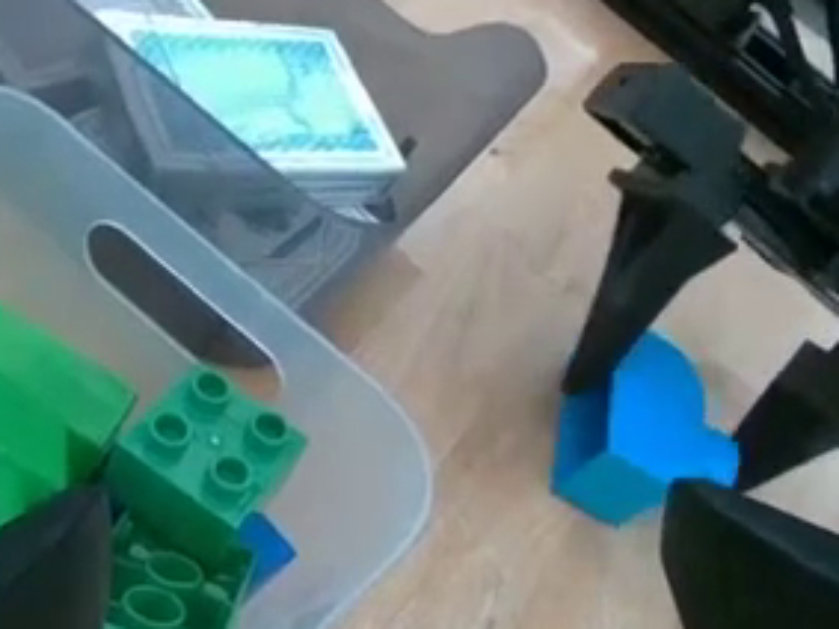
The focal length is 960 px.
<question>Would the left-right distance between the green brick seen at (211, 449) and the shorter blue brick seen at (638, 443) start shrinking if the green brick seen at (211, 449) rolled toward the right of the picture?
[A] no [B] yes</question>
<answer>B</answer>
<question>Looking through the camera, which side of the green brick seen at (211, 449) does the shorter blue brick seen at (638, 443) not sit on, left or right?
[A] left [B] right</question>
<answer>A</answer>
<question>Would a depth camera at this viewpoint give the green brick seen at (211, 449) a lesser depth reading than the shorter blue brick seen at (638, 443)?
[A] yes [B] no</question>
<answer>A</answer>
